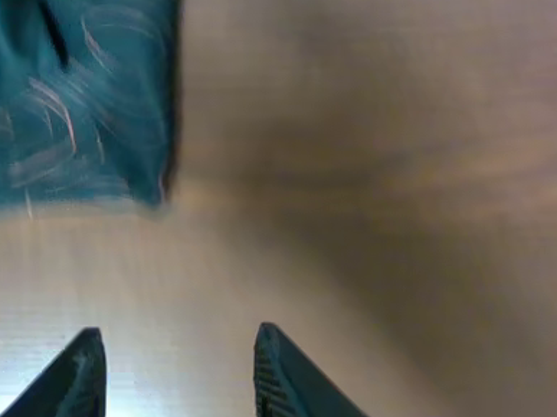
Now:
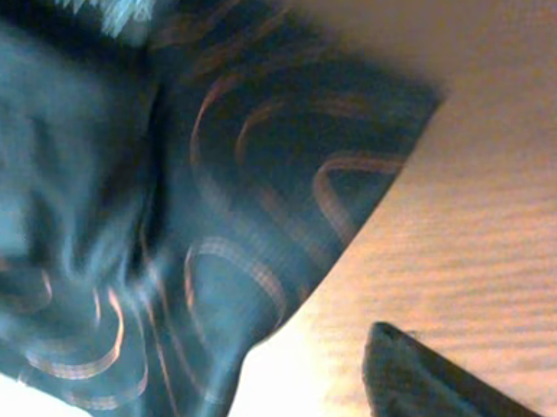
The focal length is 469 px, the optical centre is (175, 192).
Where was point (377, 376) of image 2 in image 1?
on the gripper
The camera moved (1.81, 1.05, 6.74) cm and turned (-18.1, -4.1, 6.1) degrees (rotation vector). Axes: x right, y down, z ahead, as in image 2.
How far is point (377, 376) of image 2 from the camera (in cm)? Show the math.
Match in image 1: it moves with the camera, so can't triangulate
Estimated depth ≈ 9.0 cm
